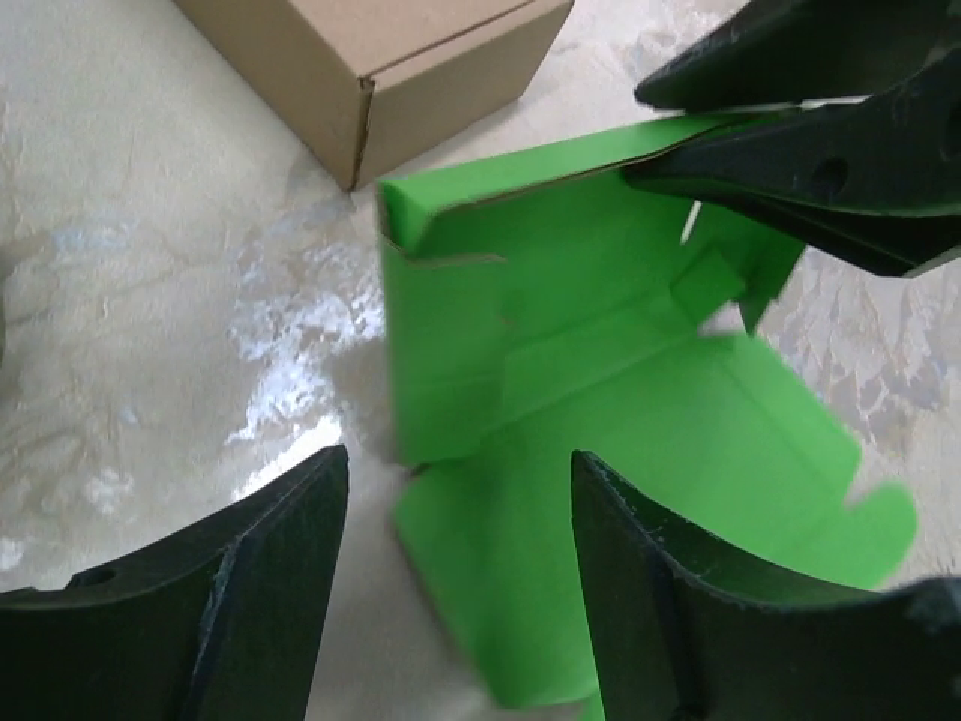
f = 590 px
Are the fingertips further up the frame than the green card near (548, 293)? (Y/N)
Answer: N
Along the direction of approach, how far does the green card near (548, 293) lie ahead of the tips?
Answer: 0.064 meters
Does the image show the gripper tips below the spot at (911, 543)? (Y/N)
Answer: N
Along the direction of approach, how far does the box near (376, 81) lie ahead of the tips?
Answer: 0.087 meters
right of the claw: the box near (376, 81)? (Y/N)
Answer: N
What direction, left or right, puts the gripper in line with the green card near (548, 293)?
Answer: Right
